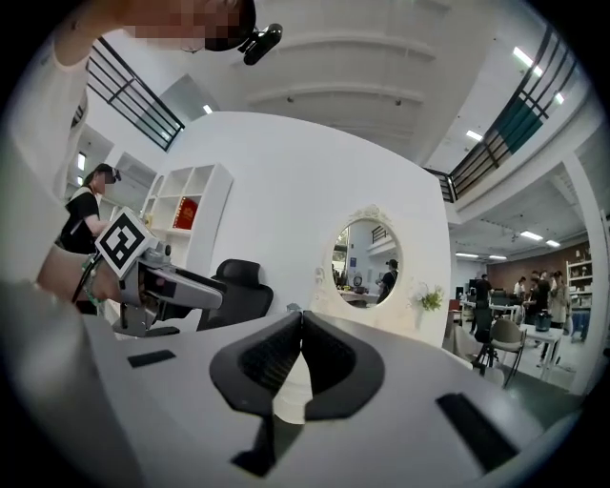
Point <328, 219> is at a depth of 39.9 inches.
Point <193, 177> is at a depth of 40.5 inches.
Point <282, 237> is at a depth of 41.6 inches.
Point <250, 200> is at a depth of 46.5 inches.
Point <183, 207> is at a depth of 37.8 inches.
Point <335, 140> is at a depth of 47.6 inches.
